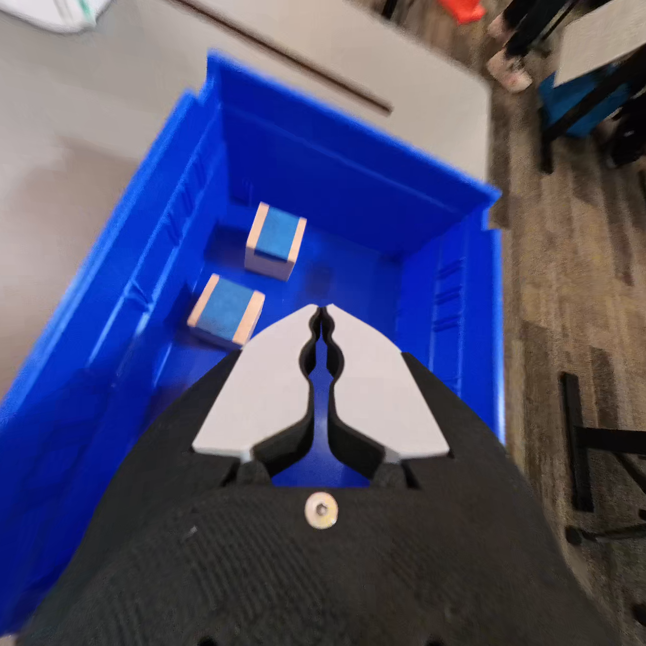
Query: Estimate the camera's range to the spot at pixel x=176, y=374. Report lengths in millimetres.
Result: 199mm
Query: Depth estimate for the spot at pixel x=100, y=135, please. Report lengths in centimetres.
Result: 23.0cm
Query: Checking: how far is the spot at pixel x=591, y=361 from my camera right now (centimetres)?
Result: 137.9cm
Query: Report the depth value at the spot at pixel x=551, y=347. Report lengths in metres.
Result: 1.326m
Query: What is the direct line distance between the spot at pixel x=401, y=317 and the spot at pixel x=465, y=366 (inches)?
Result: 3.6in
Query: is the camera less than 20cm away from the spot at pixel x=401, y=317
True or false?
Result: false
